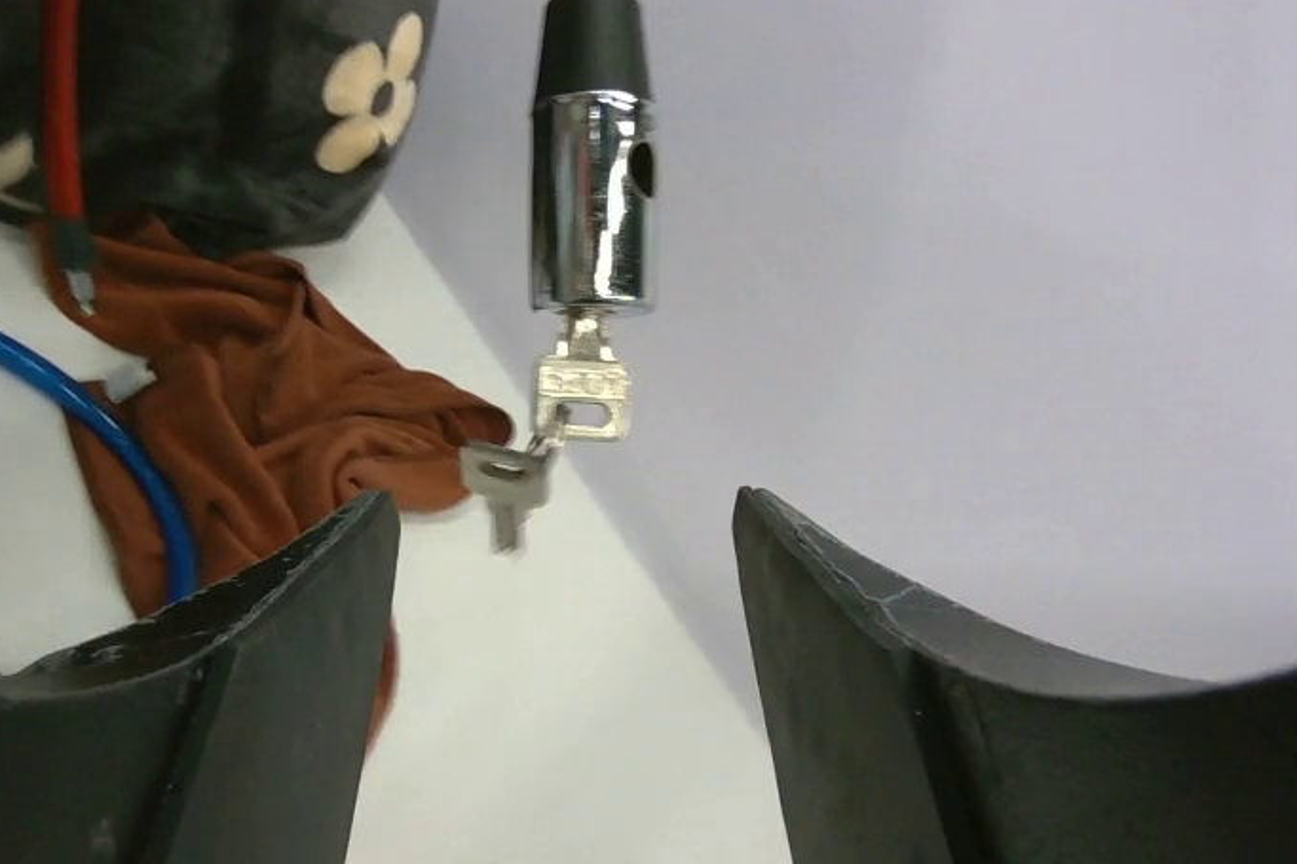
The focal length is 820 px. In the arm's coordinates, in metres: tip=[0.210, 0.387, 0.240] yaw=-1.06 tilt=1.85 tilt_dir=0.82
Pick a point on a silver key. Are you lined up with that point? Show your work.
Silver key: pixel (582, 378)
Going straight down, the gripper lands: below the image
Error right in the image: about -0.011 m
Error up in the image: about 0.014 m
Image right, in the arm's axes = (cos(yaw), sin(yaw)) = (cos(-1.06), sin(-1.06)) = (0.489, -0.872)
Image up, in the arm's axes = (-sin(yaw), cos(yaw)) = (0.872, 0.489)
Move = error right * image right + error up * image up = -0.011 * (0.489, -0.872) + 0.014 * (0.872, 0.489) = (0.007, 0.016) m
Goal = tip + move = (0.210, 0.387) + (0.007, 0.016) = (0.217, 0.403) m
Length of the move = sqrt(0.007^2 + 0.016^2) = 0.017 m
Lined up (within 0.02 m)? 0.017 < 0.02, so yes
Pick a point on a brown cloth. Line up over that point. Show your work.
Brown cloth: pixel (285, 418)
Going straight down, the gripper lands: below the image
Error right in the image: about -0.015 m
Error up in the image: about 0.270 m
Image right, in the arm's axes = (cos(yaw), sin(yaw)) = (cos(-1.06), sin(-1.06)) = (0.489, -0.872)
Image up, in the arm's axes = (-sin(yaw), cos(yaw)) = (0.872, 0.489)
Move = error right * image right + error up * image up = -0.015 * (0.489, -0.872) + 0.270 * (0.872, 0.489) = (0.228, 0.145) m
Goal = tip + move = (0.210, 0.387) + (0.228, 0.145) = (0.438, 0.532) m
Length of the move = sqrt(0.228^2 + 0.145^2) = 0.270 m
Lined up before the move (within 0.02 m)? 0.270 >= 0.02, so no
